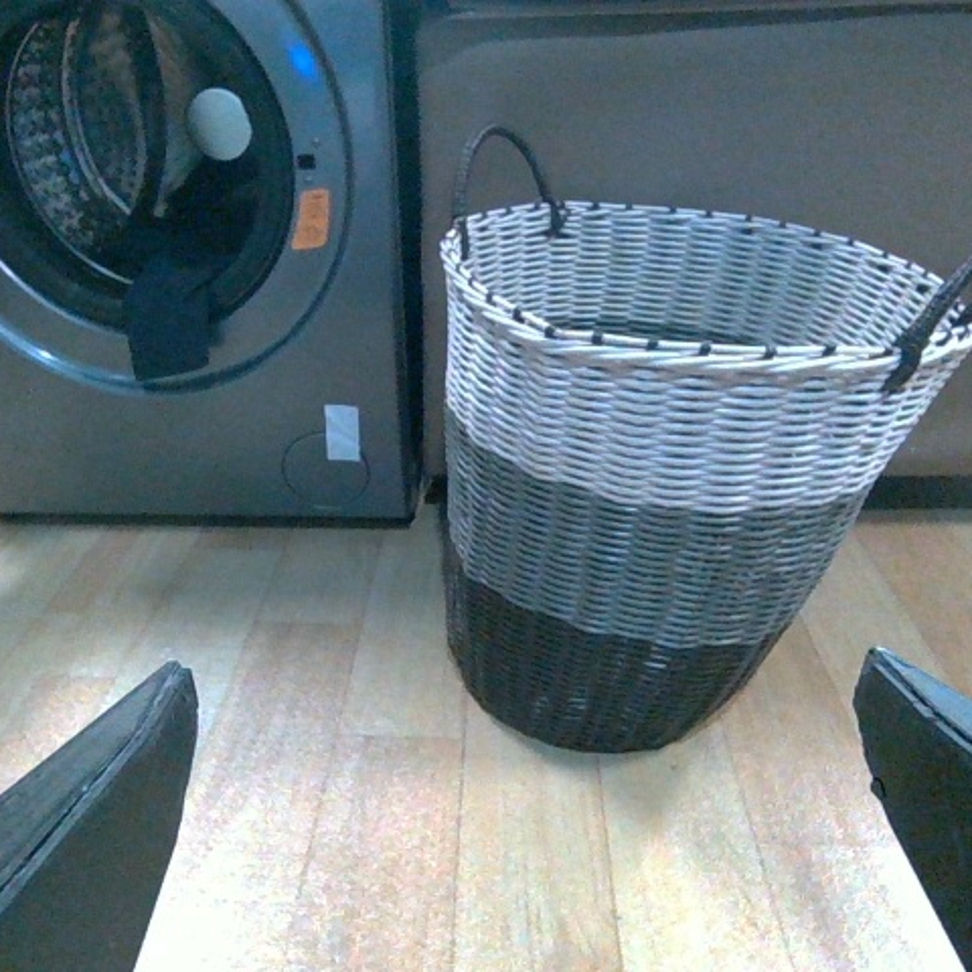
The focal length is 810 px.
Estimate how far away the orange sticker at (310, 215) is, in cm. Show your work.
Physical size ≈ 5.7 cm
Endpoints: (310, 191), (310, 250)
Apparent size = 250 − 191 = 59 px
Distance = focal length × physical size ÷ apparent size = 810 × 5.7 ÷ 59 = 78.3 cm
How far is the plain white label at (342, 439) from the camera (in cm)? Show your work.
Physical size ≈ 6.6 cm
Endpoints: (342, 406), (342, 460)
Apparent size = 460 − 406 = 54 px
Distance = focal length × physical size ÷ apparent size = 810 × 6.6 ÷ 54 = 99.0 cm
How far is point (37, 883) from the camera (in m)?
0.068
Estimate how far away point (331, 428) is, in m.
0.940
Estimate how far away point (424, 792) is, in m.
0.746
